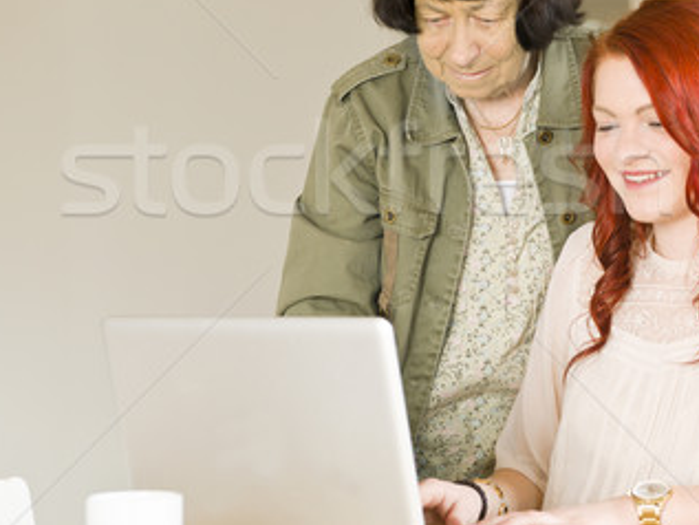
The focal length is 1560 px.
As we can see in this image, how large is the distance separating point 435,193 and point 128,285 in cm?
278

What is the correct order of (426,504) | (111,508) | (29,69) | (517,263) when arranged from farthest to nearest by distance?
(29,69), (517,263), (426,504), (111,508)

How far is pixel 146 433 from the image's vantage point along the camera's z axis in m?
1.47

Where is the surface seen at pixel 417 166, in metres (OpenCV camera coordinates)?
(0.10, -0.14, 2.25)

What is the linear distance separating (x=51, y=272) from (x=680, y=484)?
3417 millimetres

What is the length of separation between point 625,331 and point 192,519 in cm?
60

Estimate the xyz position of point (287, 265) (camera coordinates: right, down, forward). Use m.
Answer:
(-0.09, 0.00, 2.35)

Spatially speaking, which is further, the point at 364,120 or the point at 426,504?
the point at 364,120

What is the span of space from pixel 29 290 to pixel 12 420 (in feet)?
1.31

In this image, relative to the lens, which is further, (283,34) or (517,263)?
(283,34)

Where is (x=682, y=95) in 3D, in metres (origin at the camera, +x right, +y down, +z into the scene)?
(0.38, -0.19, 1.75)

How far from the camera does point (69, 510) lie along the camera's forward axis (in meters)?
4.81

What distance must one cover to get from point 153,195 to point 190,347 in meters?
3.63

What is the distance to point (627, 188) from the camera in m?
1.80

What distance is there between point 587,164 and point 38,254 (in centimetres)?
316

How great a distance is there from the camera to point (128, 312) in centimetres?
477

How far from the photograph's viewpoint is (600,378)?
1791 mm

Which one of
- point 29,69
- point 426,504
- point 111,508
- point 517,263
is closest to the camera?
point 111,508

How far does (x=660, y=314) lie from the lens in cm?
180

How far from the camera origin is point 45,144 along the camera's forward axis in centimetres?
486

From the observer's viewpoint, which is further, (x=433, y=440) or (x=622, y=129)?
(x=433, y=440)

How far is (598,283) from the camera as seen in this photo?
1.85 metres

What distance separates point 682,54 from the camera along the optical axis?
1755 millimetres
